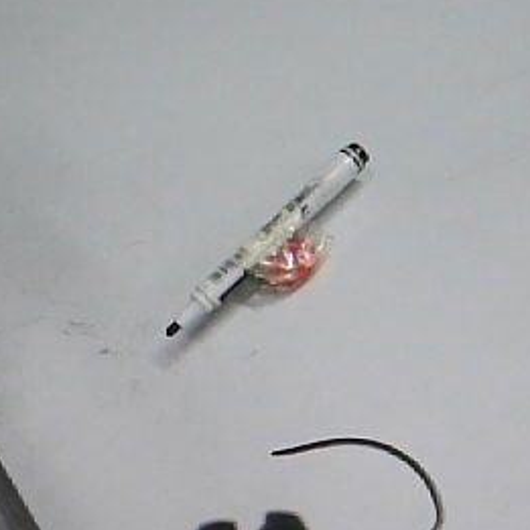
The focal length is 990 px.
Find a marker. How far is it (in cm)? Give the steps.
Pixel: (319, 191)
Endpoints: (167, 335), (363, 150)
Size in pixels = √((363 − 167)² + (335 − 150)²) = 270 px
Physical size ≈ 13.5 cm
Depth = focal length × physical size ÷ size in pixels = 990 × 13.5 ÷ 270 = 49.5 cm
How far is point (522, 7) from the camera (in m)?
0.520
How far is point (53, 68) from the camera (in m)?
0.666
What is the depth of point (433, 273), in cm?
45.5
